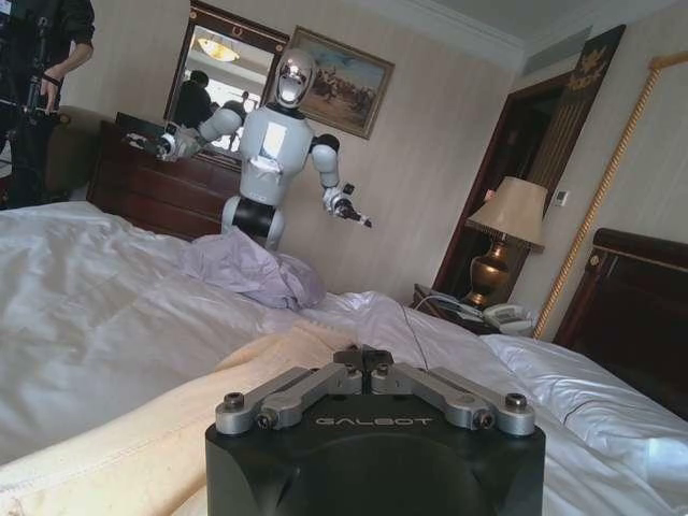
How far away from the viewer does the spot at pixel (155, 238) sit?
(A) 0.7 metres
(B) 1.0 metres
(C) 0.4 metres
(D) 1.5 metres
D
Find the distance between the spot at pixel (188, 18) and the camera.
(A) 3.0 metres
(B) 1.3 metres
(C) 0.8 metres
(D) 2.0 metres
A
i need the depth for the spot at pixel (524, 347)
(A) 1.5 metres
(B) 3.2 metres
A
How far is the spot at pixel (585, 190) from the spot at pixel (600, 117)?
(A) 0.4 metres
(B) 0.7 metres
A
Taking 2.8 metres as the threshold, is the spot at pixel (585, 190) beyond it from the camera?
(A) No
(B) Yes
A
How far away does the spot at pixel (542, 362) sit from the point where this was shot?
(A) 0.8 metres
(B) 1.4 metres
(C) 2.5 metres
B
